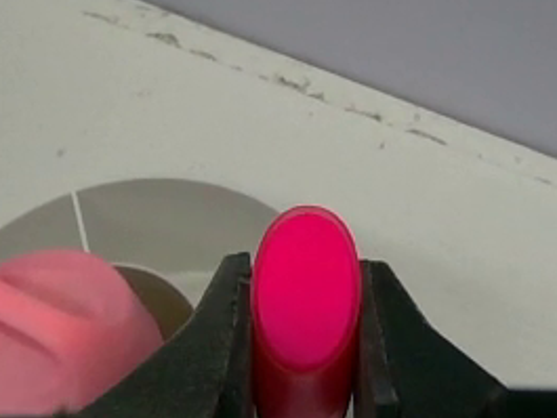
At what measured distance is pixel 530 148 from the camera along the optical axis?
1.202ft

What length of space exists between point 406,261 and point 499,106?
79 mm

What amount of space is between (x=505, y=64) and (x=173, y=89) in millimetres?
162

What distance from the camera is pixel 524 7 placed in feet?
0.991

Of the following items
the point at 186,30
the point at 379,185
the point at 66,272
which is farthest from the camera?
the point at 186,30

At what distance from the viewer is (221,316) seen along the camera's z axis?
11.4cm

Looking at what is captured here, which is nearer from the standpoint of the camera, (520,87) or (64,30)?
(520,87)

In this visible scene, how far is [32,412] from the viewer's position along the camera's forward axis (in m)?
0.177

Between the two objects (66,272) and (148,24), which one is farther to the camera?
(148,24)

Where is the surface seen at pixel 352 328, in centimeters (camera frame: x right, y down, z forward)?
(1.0, 1.6, 11.2)

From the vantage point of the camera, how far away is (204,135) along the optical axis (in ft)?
1.280

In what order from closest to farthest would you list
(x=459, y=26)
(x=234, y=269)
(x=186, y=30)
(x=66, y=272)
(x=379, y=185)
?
(x=234, y=269) < (x=66, y=272) < (x=459, y=26) < (x=379, y=185) < (x=186, y=30)

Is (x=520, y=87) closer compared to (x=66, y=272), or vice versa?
(x=66, y=272)

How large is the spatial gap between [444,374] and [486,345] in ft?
0.806

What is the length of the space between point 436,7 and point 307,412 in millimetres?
241

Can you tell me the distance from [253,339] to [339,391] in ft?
0.054

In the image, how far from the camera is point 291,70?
403 millimetres

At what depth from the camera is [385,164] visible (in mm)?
371

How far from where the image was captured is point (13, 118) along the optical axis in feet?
1.339

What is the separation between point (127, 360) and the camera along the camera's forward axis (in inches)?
7.09

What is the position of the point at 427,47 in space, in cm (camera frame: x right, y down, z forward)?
(6.4, -6.9, 34.8)

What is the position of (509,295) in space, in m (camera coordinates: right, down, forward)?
(0.094, 0.035, 0.335)

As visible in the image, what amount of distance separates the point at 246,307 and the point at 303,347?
1.2 cm
